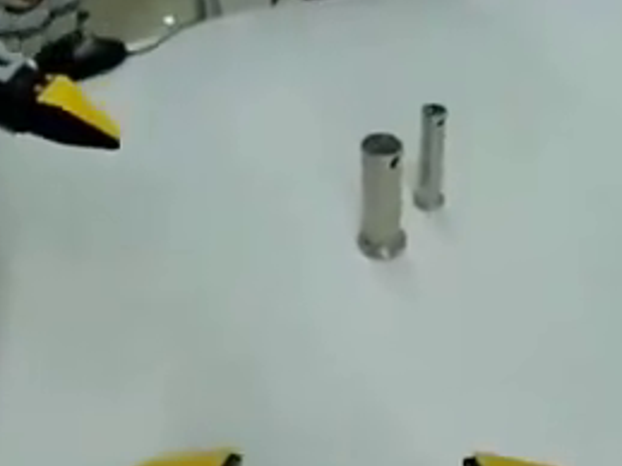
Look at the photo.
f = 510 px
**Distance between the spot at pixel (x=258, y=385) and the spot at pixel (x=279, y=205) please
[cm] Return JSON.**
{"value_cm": 12}

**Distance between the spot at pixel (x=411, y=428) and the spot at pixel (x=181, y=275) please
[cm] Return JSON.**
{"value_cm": 15}

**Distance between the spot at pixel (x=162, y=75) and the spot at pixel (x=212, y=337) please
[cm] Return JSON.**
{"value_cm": 30}

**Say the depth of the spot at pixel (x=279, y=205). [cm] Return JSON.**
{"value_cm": 30}

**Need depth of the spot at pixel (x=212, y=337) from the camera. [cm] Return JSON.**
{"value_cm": 24}

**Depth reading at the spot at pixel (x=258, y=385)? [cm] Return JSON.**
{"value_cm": 22}

